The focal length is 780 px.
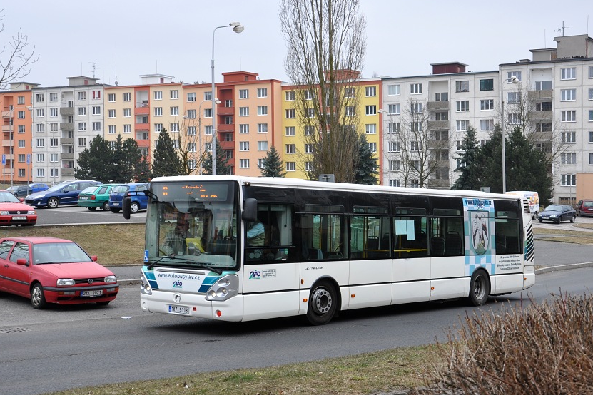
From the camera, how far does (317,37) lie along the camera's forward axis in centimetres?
3703

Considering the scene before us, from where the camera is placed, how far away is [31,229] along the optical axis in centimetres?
2906

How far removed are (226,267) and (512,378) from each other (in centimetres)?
890

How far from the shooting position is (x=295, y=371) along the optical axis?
9173 mm

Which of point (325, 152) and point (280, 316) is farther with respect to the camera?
point (325, 152)

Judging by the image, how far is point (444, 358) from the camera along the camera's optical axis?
17.7 ft

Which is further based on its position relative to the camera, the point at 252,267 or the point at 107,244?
the point at 107,244

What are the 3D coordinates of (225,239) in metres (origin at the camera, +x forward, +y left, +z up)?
(13.29, 1.21, -0.72)

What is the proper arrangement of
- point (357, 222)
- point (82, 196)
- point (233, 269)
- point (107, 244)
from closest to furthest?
point (233, 269), point (357, 222), point (107, 244), point (82, 196)

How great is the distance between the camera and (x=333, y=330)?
14191 mm

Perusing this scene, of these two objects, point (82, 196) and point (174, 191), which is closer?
point (174, 191)

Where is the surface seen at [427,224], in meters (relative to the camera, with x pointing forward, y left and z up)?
(17.47, -2.93, -0.61)

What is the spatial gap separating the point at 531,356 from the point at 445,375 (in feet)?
2.32

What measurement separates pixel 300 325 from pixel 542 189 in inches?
2506

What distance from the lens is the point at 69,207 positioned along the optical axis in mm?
54390

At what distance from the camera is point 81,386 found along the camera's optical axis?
8707mm

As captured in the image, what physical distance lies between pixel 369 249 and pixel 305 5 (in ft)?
78.2

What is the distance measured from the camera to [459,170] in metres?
79.7

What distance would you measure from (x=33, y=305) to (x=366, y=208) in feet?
24.1

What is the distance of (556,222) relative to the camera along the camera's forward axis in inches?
2437

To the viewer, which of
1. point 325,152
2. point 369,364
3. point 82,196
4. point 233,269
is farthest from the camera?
point 82,196

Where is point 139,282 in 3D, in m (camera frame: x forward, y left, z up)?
(22.17, 4.44, -2.41)

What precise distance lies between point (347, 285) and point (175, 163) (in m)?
50.6
